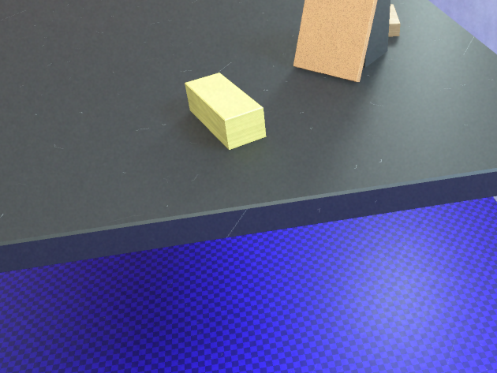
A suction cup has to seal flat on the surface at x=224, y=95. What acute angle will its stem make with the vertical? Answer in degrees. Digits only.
0

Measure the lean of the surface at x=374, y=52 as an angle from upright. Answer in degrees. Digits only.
0

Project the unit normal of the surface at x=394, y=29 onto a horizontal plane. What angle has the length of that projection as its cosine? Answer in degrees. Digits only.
0

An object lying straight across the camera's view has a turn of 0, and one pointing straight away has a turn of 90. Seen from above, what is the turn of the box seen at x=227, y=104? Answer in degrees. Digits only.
63

